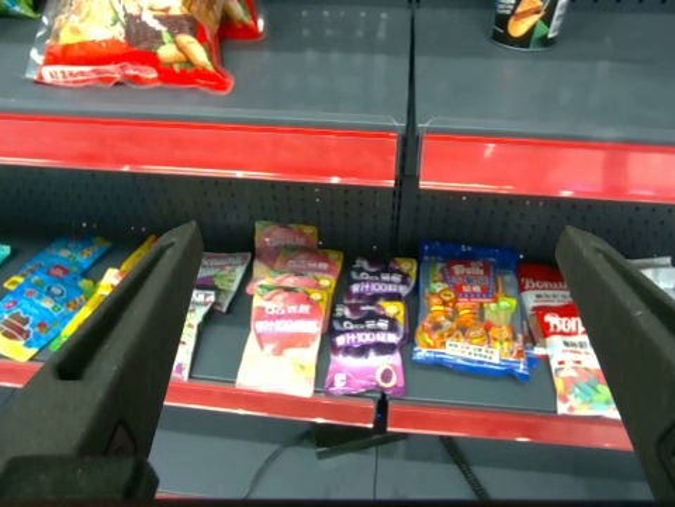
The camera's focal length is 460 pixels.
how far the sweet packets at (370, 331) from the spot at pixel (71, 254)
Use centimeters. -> About 55.7 centimeters.
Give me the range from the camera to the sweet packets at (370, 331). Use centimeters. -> 68.1 centimeters, roughly.
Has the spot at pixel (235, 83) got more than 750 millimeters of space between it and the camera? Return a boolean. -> False
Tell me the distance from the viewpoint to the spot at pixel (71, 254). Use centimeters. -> Roughly 83.6 centimeters.
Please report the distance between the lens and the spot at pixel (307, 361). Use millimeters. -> I'd say 649 millimeters.
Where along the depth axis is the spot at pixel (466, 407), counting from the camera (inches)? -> Maybe 24.1 inches.
